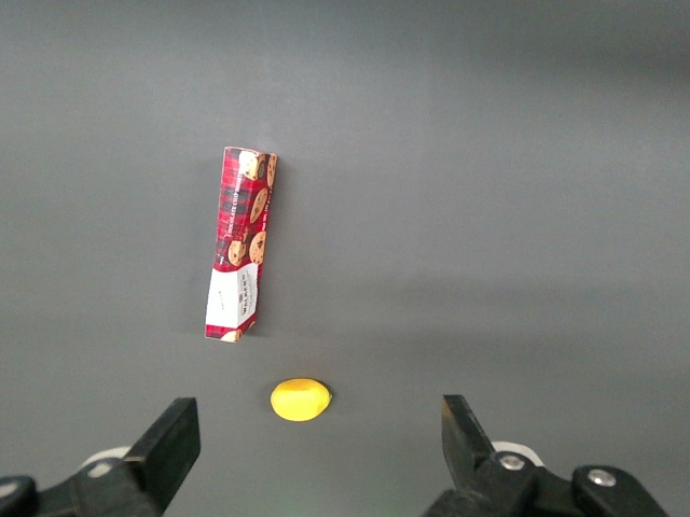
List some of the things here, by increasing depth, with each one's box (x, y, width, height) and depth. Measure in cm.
1. red cookie box: [205, 146, 72, 195]; 46.5 cm
2. yellow lemon: [271, 378, 61, 43]; 56.9 cm

